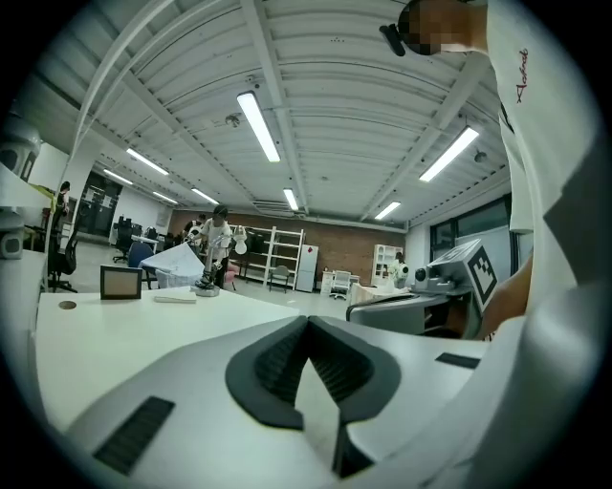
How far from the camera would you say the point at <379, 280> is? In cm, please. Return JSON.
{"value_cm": 446.0}
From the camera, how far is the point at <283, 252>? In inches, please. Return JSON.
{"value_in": 183.5}
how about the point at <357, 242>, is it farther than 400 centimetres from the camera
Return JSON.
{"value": true}
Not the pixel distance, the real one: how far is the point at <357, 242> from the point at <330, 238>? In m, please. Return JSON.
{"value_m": 0.938}
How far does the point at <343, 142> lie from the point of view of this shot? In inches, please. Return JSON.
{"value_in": 79.3}
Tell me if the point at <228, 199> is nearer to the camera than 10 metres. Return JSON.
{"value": true}
